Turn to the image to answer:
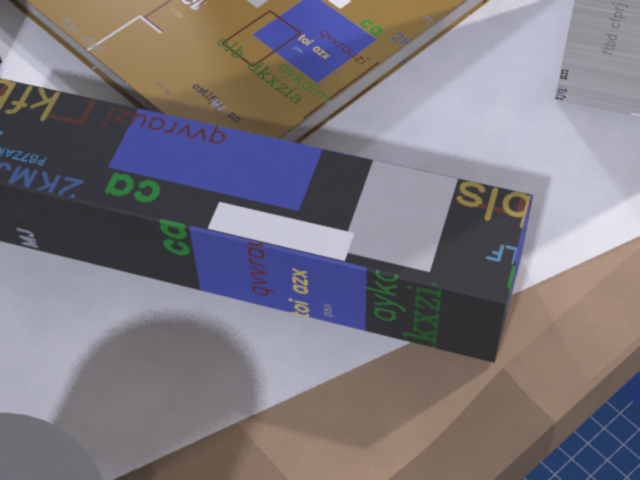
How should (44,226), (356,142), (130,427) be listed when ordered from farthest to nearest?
(356,142)
(44,226)
(130,427)

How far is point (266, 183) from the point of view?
39.5cm

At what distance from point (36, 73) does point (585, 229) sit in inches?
8.56

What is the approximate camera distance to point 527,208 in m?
0.39

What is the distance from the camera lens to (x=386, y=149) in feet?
1.48

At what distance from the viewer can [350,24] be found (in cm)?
47.3

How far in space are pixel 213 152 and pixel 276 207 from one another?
0.03 metres

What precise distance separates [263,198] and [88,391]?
84 millimetres

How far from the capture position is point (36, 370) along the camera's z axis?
0.40 m

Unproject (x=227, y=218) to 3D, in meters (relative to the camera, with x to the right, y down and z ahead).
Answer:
(-0.029, -0.007, 0.387)

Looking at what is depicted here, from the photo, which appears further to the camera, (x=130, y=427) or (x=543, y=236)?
(x=543, y=236)

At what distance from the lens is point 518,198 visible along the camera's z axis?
39.0 centimetres

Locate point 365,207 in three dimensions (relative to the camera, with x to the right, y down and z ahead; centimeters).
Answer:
(1.4, -1.0, 38.9)

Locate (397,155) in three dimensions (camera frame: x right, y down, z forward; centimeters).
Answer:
(2.8, -3.1, 44.9)

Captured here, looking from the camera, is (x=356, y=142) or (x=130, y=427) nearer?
(x=130, y=427)

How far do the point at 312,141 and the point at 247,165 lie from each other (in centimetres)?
5.9

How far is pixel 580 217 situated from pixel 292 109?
110mm

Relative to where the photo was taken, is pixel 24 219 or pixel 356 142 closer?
pixel 24 219

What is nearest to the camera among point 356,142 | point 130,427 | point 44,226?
point 130,427

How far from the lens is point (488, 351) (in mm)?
392

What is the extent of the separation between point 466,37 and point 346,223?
13.3cm

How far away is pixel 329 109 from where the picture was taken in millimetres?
457

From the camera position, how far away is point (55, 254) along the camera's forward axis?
0.42 m
